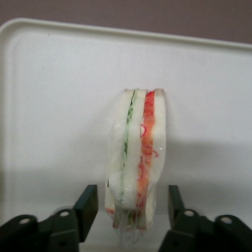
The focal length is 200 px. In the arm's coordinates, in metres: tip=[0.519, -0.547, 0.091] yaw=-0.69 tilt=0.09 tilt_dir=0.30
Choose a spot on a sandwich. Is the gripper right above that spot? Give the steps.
Sandwich: at (136, 157)
Spot straight below the gripper: (133, 194)
Gap right in the picture ≈ 0.004 m
Gap up in the picture ≈ 0.030 m
Picture right, in the arm's axes = (cos(yaw), sin(yaw)) = (cos(-0.69), sin(-0.69)) = (0.771, -0.637)
Picture up, in the arm's axes = (-sin(yaw), cos(yaw)) = (0.637, 0.771)
Move = gap right × picture right + gap up × picture up = 0.004 × (0.771, -0.637) + 0.030 × (0.637, 0.771) = (0.022, 0.021) m
Target = tip + move = (0.519, -0.547) + (0.022, 0.021) = (0.541, -0.526) m
Distance to move = √(0.022² + 0.021²) = 0.030 m
Lined up (within 0.02 m)? 0.030 ≥ 0.02, so no
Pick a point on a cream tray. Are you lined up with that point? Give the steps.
Cream tray: at (232, 104)
Spot straight below the gripper: (133, 194)
Gap right in the picture ≈ 0.120 m
Gap up in the picture ≈ 0.072 m
Picture right, in the arm's axes = (cos(yaw), sin(yaw)) = (cos(-0.69), sin(-0.69)) = (0.771, -0.637)
Picture up, in the arm's axes = (-sin(yaw), cos(yaw)) = (0.637, 0.771)
Move = gap right × picture right + gap up × picture up = 0.120 × (0.771, -0.637) + 0.072 × (0.637, 0.771) = (0.138, -0.021) m
Target = tip + move = (0.519, -0.547) + (0.138, -0.021) = (0.657, -0.568) m
Distance to move = √(0.138² + (-0.021)²) = 0.140 m
Lined up (within 0.02 m)? 0.140 ≥ 0.02, so no
